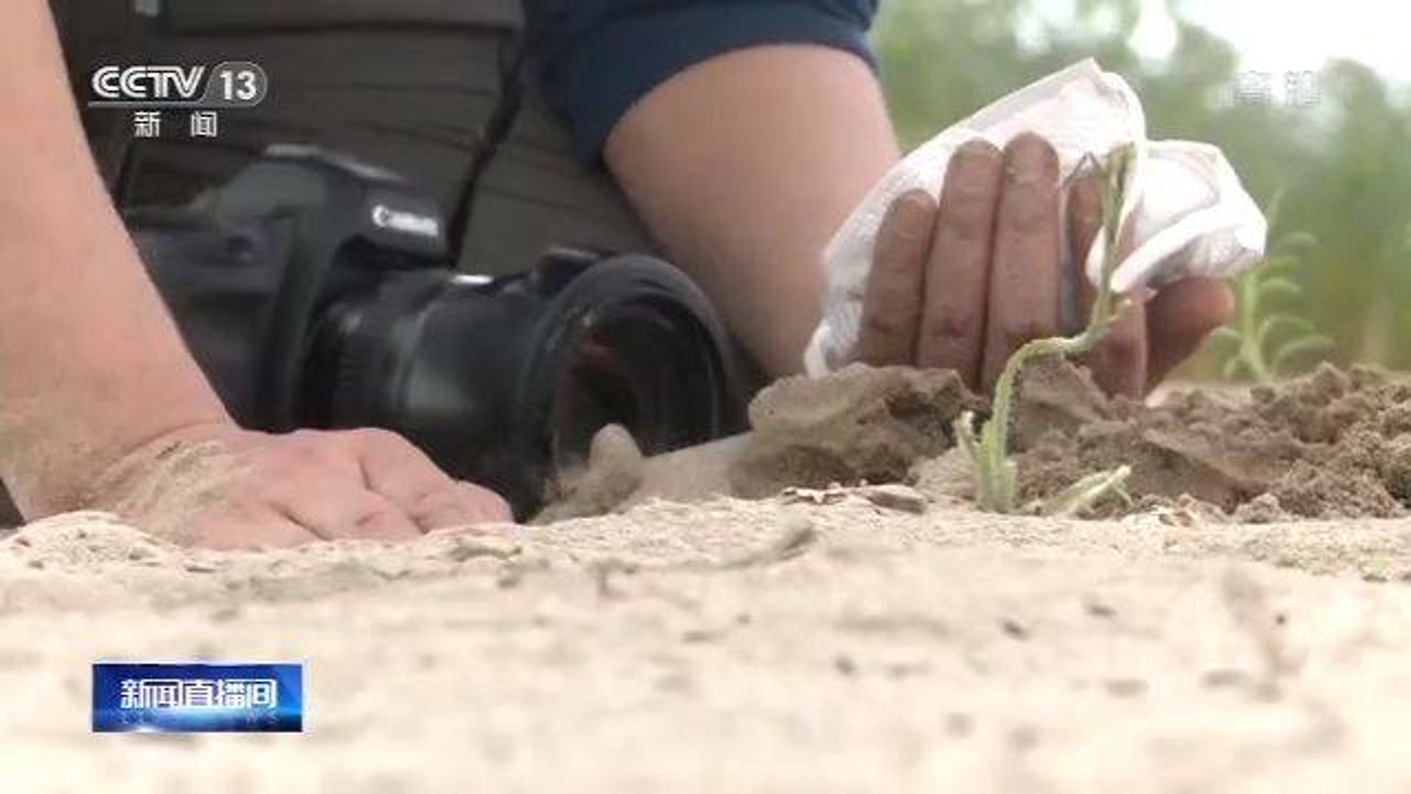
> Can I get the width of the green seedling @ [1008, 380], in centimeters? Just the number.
4.4
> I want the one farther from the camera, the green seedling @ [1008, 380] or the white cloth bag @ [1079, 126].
white cloth bag
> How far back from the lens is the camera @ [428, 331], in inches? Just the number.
40.5
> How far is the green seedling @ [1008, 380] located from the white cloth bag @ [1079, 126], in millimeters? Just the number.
185
